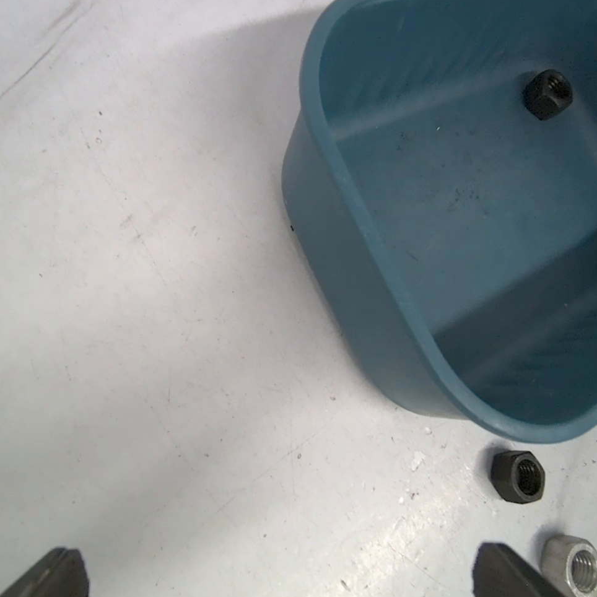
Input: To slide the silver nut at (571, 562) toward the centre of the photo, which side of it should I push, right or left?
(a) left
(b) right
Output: b
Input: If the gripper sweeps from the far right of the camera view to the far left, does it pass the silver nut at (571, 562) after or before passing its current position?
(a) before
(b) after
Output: a
